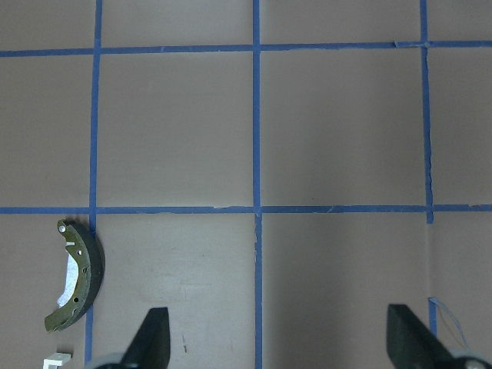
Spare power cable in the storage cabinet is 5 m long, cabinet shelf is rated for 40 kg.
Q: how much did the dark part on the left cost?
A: Can't tell from a photo.
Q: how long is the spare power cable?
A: The spare power cable is 5 m long.
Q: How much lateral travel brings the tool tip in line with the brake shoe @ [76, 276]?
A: Left by 25.5 cm.
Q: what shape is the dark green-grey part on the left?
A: It's a curved arc, like a crescent.
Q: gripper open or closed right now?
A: It's open, with the two black fingers well apart.
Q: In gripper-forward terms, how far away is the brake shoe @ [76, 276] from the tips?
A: 32.5 cm.
